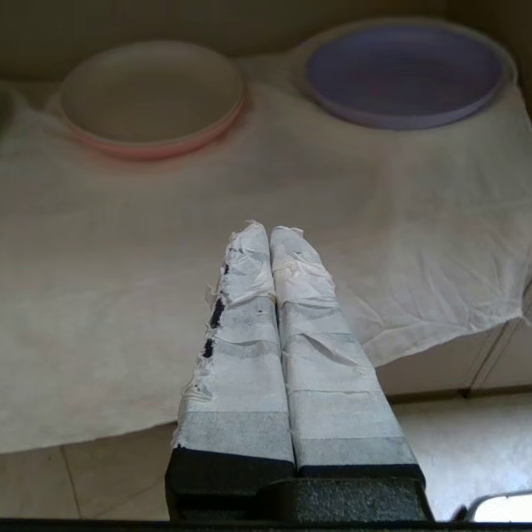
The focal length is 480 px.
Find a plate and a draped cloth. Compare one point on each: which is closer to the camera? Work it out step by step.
Plate: at (405, 73), depth ~ 53.5 cm
Draped cloth: at (49, 295), depth ~ 44.2 cm
Compare the depths: 44.2 < 53.5
Closer: draped cloth
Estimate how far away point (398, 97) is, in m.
0.505
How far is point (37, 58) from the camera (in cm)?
67.9
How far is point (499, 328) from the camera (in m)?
0.626
